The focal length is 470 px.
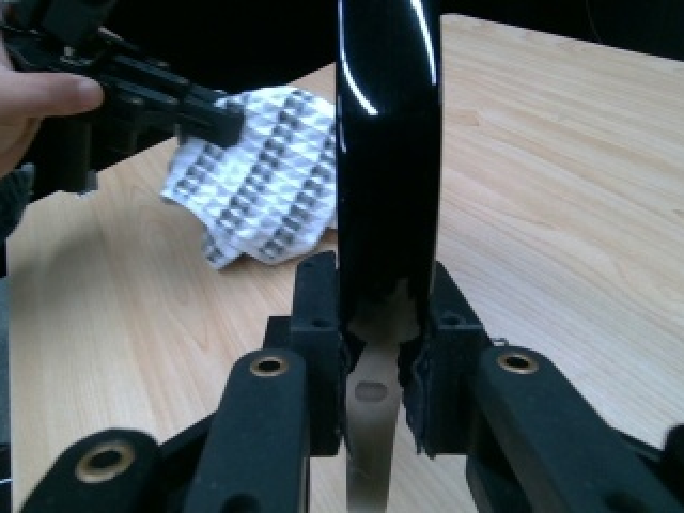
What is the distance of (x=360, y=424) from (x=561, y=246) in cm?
24.7

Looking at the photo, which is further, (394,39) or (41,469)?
(41,469)

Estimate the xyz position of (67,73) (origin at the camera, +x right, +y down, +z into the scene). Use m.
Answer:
(-0.155, -0.103, 0.257)

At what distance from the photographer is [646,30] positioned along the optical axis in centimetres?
130.5

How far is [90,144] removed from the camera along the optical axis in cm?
32.5

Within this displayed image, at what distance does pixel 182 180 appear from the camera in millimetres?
302

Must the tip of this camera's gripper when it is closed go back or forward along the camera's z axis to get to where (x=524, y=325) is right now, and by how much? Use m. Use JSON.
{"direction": "forward", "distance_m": 0.145}

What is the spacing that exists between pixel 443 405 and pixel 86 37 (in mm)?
293

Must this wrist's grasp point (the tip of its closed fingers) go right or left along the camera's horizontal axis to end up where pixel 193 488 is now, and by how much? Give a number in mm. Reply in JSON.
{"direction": "left", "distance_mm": 21}

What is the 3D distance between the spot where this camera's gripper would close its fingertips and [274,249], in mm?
212

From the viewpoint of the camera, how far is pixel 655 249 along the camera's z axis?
0.914 feet

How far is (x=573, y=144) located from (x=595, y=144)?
15mm

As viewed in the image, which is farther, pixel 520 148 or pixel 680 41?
pixel 680 41

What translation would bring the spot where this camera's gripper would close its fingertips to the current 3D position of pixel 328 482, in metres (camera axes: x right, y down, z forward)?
(-0.012, 0.100, 0.105)

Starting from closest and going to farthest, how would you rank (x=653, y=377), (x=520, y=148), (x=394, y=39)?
(x=394, y=39)
(x=653, y=377)
(x=520, y=148)

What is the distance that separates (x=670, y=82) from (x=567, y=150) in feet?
0.43

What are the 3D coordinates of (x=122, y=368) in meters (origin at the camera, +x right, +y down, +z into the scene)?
(-0.140, 0.072, 0.292)

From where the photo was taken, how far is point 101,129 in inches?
11.47

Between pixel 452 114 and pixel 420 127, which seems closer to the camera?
pixel 420 127

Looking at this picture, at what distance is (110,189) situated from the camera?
1.533ft

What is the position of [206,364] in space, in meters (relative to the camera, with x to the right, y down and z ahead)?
(-0.083, 0.066, 0.282)

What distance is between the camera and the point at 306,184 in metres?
0.31

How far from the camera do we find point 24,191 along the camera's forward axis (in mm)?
336

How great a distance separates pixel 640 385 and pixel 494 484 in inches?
7.64

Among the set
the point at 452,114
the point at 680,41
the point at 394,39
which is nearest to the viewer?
the point at 394,39

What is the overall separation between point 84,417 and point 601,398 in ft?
0.92

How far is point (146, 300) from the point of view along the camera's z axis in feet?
1.10
